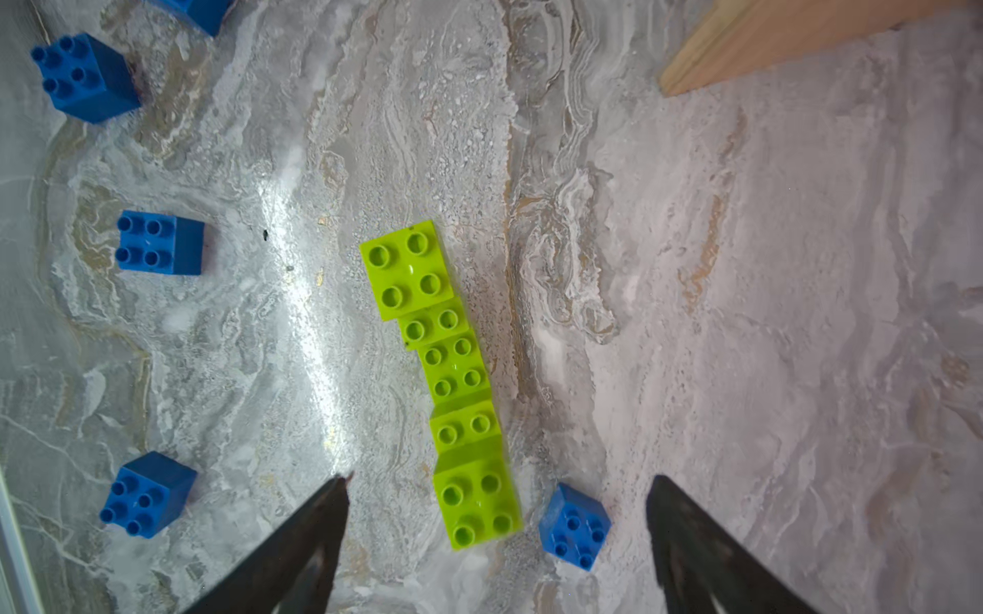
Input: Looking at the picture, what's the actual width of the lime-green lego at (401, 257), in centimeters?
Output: 3
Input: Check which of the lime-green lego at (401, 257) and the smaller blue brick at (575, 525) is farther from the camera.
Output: smaller blue brick
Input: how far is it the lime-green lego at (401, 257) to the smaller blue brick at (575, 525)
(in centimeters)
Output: 18
